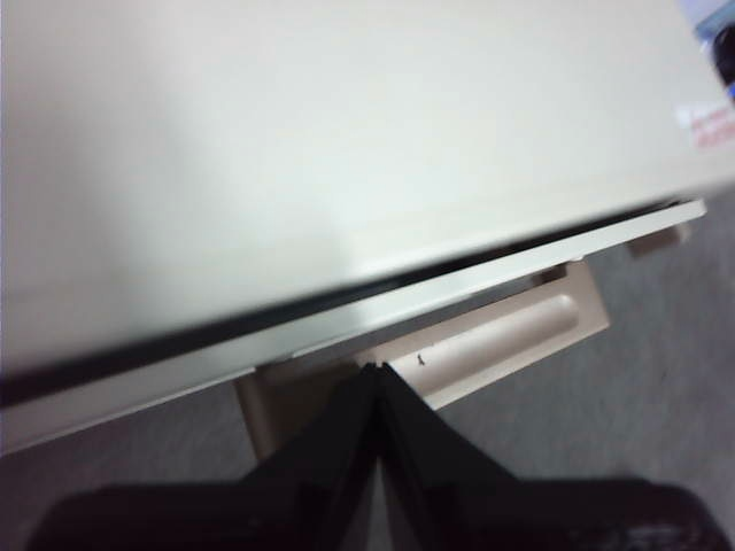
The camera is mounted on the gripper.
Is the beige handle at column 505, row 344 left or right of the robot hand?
right
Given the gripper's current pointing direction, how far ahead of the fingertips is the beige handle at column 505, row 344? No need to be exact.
0.03 m
